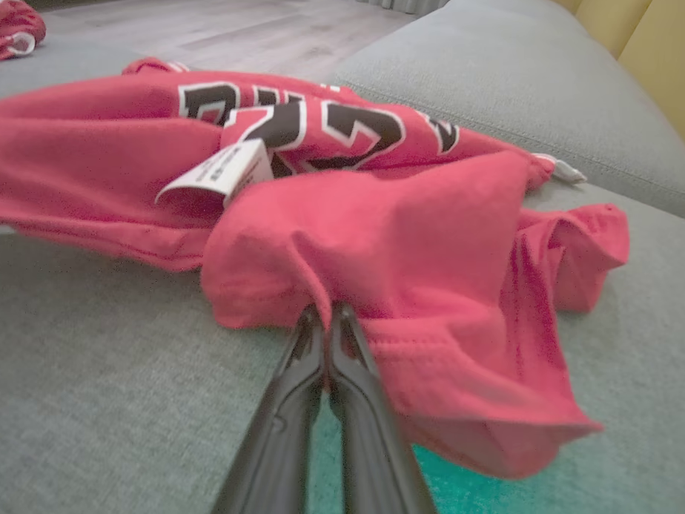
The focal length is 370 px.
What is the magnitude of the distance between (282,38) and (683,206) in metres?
1.93

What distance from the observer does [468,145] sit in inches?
7.61

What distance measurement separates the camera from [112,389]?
0.10 m

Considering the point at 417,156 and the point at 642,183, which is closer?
the point at 417,156

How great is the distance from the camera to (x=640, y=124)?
52.4cm

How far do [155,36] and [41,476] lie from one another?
1980mm

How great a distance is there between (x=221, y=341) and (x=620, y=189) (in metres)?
0.52

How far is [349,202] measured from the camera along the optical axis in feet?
0.38

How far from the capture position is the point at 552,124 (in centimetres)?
47.8

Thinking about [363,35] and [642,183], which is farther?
[363,35]

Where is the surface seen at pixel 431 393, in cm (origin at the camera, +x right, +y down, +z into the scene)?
(2.2, 3.4, 9.0)

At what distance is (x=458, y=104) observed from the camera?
49.2cm

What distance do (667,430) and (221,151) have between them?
183mm

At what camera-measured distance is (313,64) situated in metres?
1.65

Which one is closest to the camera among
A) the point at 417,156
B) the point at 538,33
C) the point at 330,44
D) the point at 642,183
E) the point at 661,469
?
the point at 661,469

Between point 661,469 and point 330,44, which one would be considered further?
point 330,44

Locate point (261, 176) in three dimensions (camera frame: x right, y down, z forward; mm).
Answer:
(-28, -28, 127)

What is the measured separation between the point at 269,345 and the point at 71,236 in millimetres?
69

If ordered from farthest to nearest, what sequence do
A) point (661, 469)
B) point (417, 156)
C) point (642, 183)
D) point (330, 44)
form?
1. point (330, 44)
2. point (642, 183)
3. point (417, 156)
4. point (661, 469)

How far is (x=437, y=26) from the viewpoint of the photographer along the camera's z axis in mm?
774

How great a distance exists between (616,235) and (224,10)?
2.62 m

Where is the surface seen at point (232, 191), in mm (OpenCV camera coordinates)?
(-34, -20, 112)

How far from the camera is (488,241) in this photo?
0.12m
